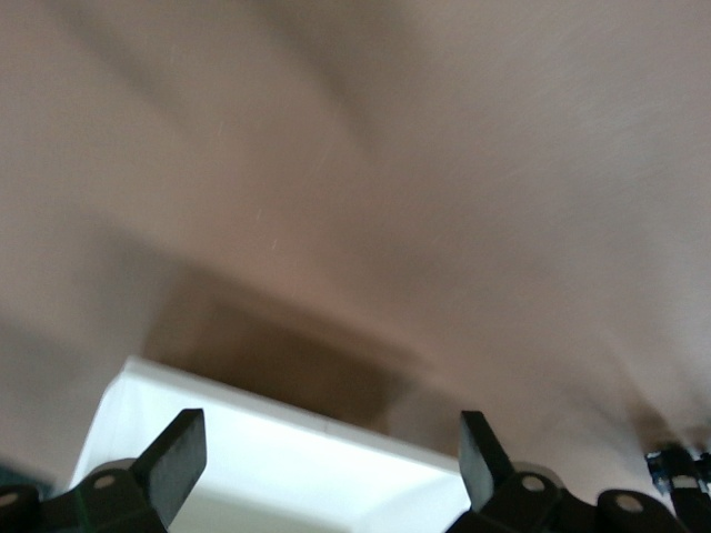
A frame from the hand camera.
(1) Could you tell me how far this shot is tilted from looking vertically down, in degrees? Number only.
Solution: 43
